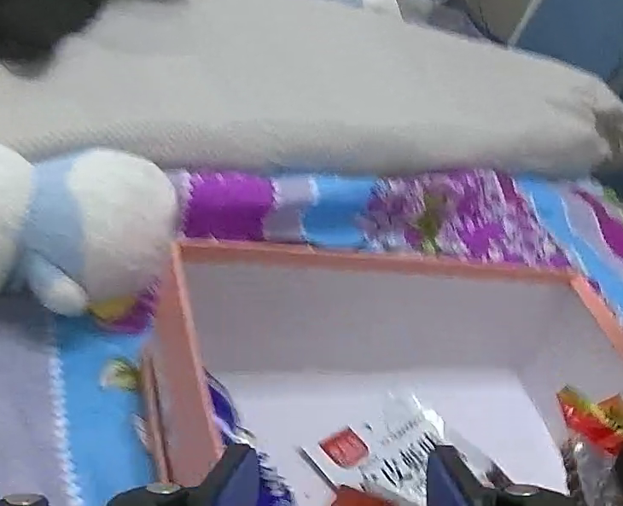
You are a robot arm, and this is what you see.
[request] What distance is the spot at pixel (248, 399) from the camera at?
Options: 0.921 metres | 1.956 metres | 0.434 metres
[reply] 0.434 metres
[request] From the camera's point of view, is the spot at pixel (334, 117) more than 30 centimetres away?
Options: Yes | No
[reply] Yes
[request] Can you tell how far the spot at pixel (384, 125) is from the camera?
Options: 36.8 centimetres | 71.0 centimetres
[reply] 71.0 centimetres
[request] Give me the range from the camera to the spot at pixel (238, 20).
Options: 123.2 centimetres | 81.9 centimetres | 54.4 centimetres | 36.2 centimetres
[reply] 81.9 centimetres
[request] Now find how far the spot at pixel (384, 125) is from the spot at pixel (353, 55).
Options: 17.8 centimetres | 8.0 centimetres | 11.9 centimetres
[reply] 17.8 centimetres
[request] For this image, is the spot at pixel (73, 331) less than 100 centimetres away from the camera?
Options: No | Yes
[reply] Yes
